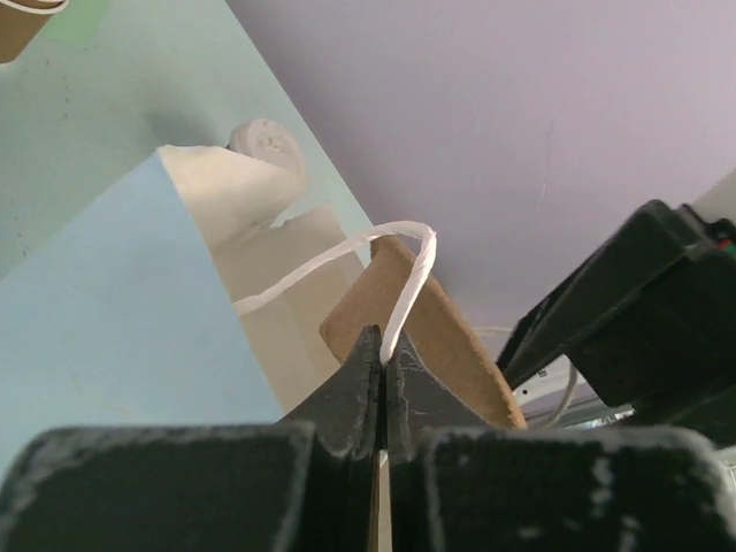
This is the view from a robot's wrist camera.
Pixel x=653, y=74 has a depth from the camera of 626 millimetres.
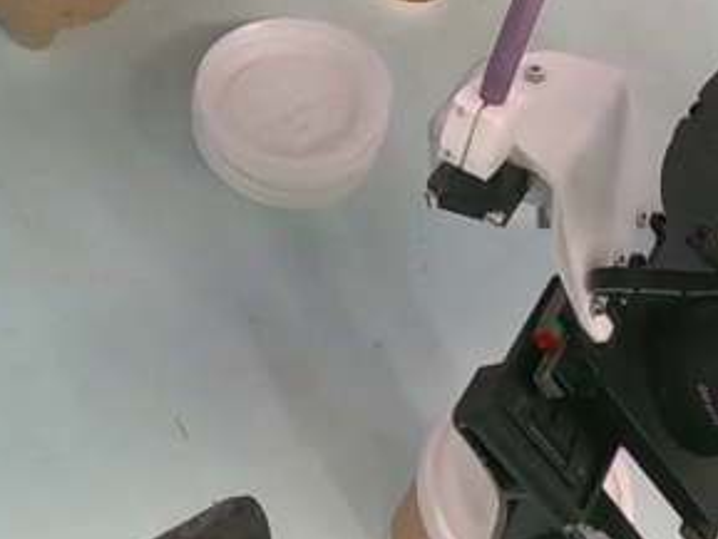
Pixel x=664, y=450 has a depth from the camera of 301 millimetres.
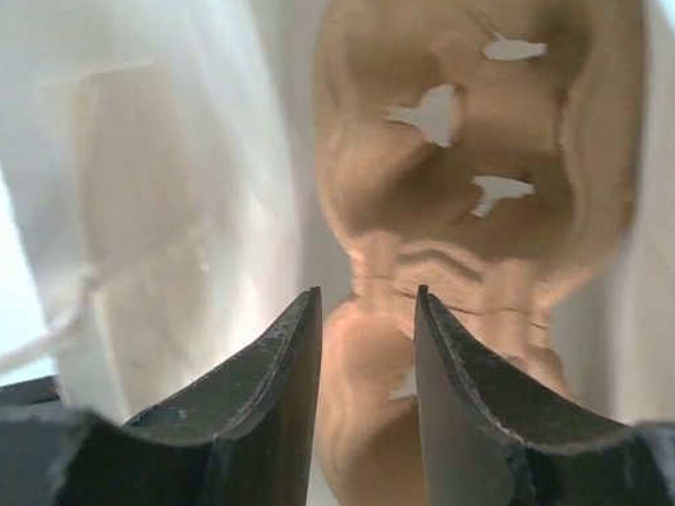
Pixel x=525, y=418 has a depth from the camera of 74 millimetres.
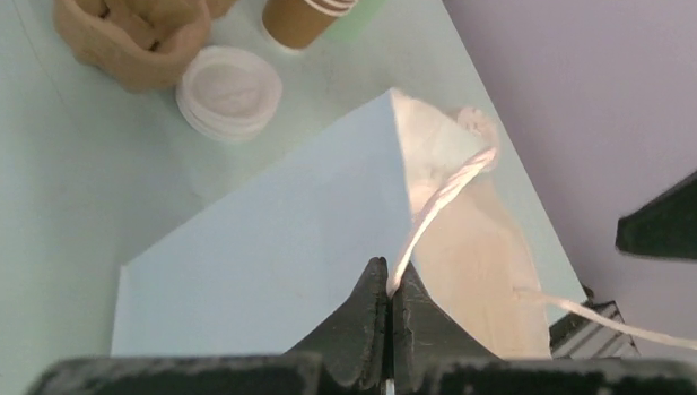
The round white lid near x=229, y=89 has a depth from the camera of 494 millimetres.
